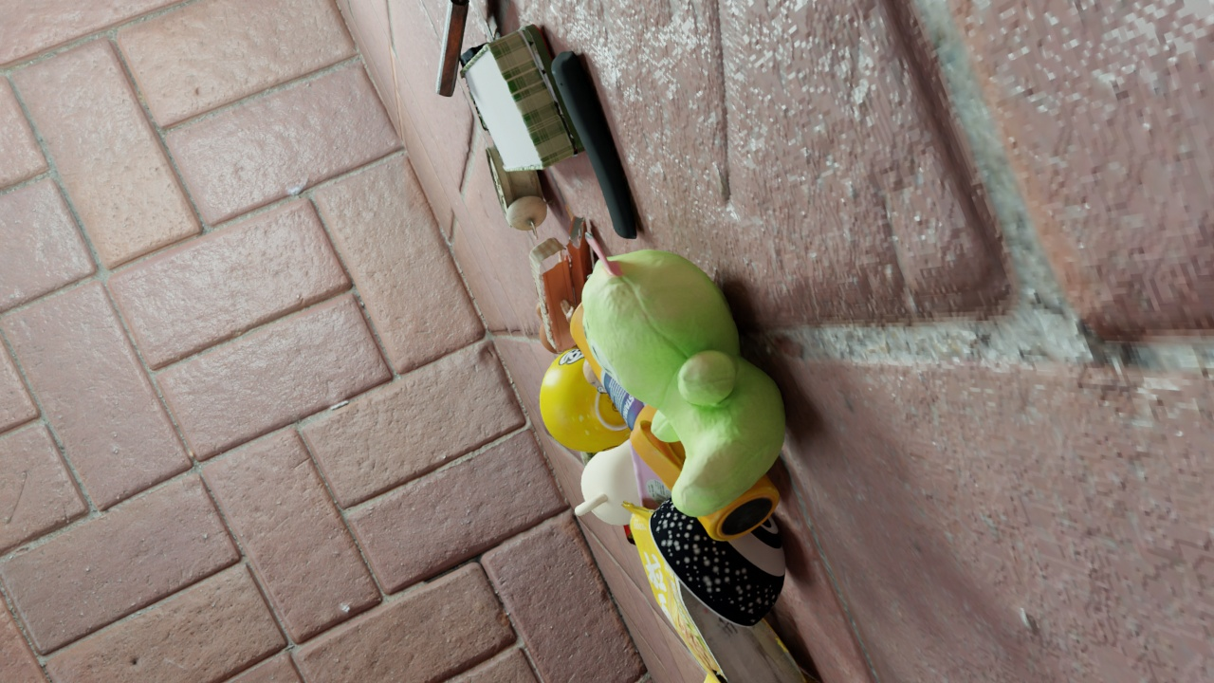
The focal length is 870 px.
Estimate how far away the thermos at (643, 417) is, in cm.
70.0
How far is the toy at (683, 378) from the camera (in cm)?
57.7
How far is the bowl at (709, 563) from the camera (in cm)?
70.6
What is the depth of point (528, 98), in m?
0.783
